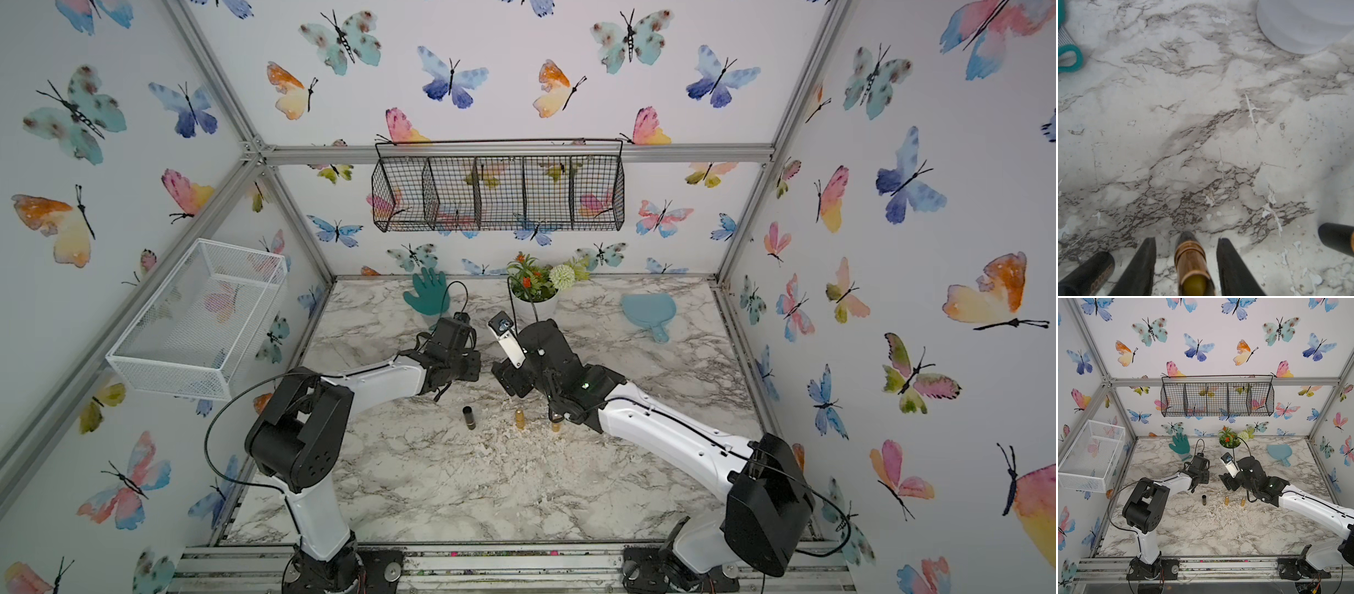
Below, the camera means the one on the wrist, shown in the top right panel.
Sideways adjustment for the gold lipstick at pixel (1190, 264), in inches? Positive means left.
-0.1

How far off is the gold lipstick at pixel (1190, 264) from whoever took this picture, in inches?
3.2

